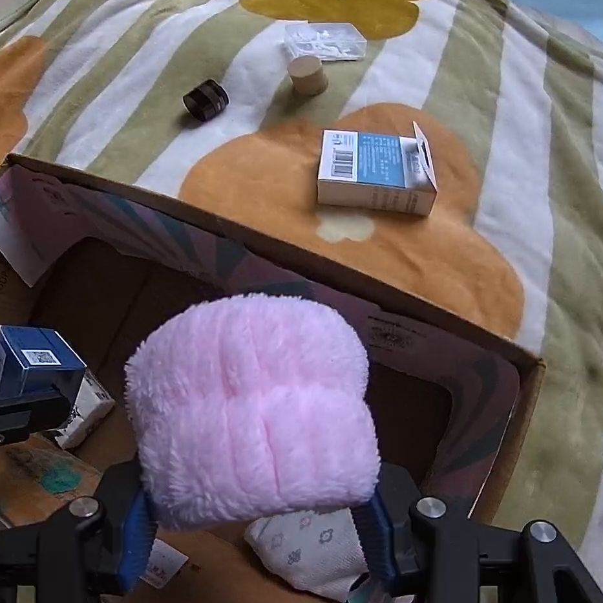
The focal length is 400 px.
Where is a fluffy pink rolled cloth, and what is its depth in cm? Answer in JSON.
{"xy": [254, 412], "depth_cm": 8.1}
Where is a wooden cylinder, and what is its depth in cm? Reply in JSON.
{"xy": [307, 74], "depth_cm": 31.1}
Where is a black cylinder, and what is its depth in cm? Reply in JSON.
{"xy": [205, 101], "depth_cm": 32.4}
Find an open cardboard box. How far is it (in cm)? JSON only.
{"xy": [499, 400], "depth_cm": 13.9}
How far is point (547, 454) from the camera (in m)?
0.18
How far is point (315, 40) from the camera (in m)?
0.35
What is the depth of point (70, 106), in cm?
34.9
